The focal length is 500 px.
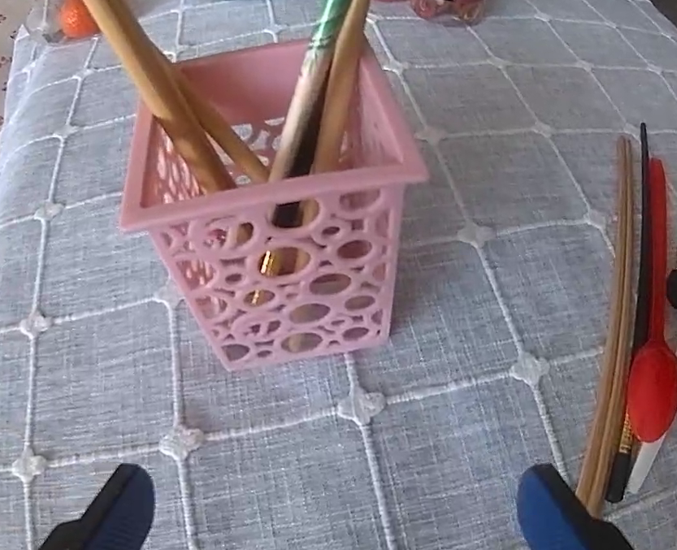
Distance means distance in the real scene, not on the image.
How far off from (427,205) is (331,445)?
0.125 meters

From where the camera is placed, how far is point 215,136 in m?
0.162

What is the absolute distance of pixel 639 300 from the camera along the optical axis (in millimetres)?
207

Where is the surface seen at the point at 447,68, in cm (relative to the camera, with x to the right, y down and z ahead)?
(7.1, -13.8, 30.7)

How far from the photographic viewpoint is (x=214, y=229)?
0.413 feet

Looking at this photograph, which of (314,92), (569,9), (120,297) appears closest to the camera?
(314,92)

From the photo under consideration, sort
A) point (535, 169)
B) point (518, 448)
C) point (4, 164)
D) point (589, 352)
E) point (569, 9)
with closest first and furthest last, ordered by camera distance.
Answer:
point (518, 448)
point (589, 352)
point (535, 169)
point (4, 164)
point (569, 9)

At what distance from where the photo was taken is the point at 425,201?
0.243 metres

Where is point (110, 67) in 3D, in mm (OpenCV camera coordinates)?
(-167, -160, 323)

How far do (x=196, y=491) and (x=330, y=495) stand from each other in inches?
1.99

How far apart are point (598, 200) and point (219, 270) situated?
20.8 centimetres

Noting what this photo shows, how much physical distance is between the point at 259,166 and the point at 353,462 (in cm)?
11.1

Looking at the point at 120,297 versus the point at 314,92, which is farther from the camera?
the point at 120,297

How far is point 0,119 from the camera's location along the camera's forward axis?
1.525ft

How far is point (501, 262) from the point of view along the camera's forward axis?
0.223m

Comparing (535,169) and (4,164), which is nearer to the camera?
(535,169)

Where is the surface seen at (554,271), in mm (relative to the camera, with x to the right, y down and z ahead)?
(101, -4, 220)

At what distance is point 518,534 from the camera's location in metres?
0.156

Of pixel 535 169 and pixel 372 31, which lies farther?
pixel 372 31

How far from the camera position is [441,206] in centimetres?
24.1

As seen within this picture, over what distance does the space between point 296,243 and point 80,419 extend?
0.127 m

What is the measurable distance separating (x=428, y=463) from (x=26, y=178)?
0.274m

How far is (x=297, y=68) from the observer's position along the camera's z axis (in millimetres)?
164
